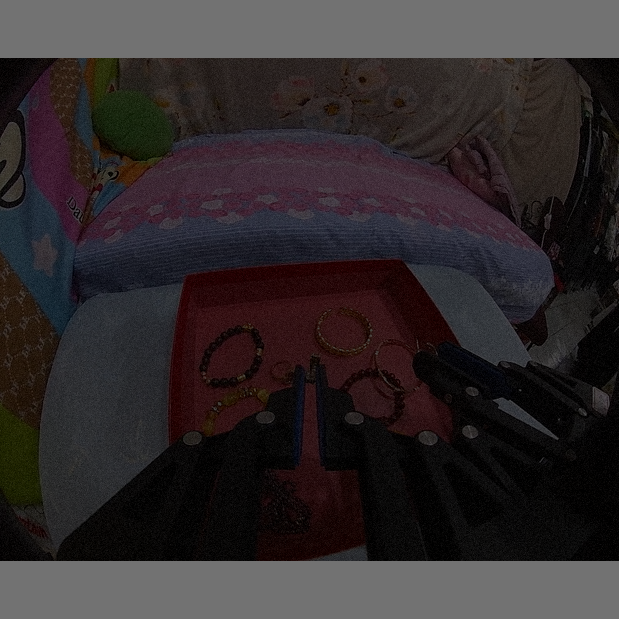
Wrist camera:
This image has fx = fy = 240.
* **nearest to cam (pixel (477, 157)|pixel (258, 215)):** pixel (258, 215)
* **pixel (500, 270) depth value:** 39.8 cm
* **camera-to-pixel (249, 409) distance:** 18.1 cm
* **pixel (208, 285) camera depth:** 22.4 cm
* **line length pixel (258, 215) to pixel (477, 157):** 101.2 cm
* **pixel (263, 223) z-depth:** 30.5 cm
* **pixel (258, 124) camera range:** 75.2 cm
